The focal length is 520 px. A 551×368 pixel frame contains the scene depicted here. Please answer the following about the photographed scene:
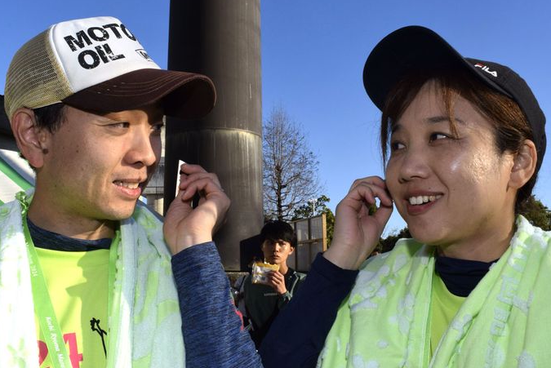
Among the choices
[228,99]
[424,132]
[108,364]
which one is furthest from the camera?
[228,99]

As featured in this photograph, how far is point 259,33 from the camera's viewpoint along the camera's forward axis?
6804 mm

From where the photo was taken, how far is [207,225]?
162 cm

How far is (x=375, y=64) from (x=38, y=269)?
1.35 metres

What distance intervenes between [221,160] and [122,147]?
4798 millimetres

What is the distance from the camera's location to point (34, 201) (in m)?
1.71

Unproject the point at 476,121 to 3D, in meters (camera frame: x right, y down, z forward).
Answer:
(0.62, -0.19, 1.64)

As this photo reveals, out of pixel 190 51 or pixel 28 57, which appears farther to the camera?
pixel 190 51

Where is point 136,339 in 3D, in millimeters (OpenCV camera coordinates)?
(-411, 459, 1492)

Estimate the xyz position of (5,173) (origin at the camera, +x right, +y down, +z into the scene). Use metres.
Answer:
(-3.24, -0.13, 5.99)

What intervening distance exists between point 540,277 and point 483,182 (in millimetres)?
313

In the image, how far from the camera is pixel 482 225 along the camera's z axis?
165 centimetres

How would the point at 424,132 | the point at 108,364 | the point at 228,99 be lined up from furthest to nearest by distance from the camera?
the point at 228,99
the point at 424,132
the point at 108,364

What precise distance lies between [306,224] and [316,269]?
7.83 meters

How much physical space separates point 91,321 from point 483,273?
1.23m

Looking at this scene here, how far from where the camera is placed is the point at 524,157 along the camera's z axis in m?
1.73

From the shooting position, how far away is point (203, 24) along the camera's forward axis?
20.7 ft

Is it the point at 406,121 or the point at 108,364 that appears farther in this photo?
the point at 406,121

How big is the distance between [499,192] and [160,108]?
1.15 m

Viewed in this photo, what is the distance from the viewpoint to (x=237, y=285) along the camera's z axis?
5969 millimetres

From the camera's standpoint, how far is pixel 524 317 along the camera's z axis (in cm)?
149

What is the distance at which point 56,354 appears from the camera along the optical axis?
1391mm

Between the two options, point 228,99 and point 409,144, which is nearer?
point 409,144
